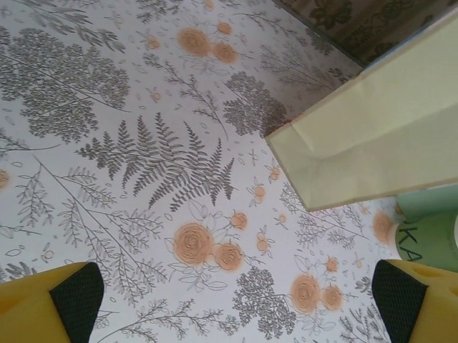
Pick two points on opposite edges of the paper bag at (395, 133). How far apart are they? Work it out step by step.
Physical size: about 10.6 cm
Edge pixels: (358, 76), (429, 186)
Apparent size = sqrt((429 - 358)^2 + (186 - 76)^2) = 131 px
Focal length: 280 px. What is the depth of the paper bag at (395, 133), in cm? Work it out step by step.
Distance = focal length * physical size / apparent size = 280 * 10.6 / 131 = 22.7 cm
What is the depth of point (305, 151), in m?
0.308
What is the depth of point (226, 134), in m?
0.328
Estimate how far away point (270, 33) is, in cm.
40.7
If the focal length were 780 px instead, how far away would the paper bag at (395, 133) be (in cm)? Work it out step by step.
Distance = focal length * physical size / apparent size = 780 * 10.6 / 131 = 63.1 cm
